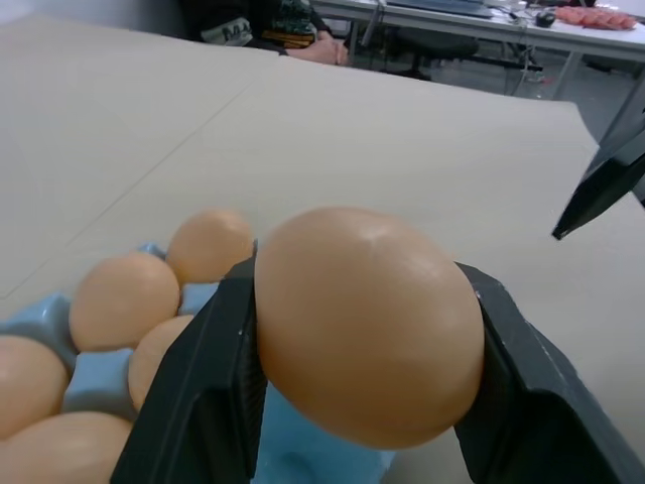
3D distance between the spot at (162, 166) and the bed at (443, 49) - Not found.
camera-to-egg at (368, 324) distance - 6.4 cm.
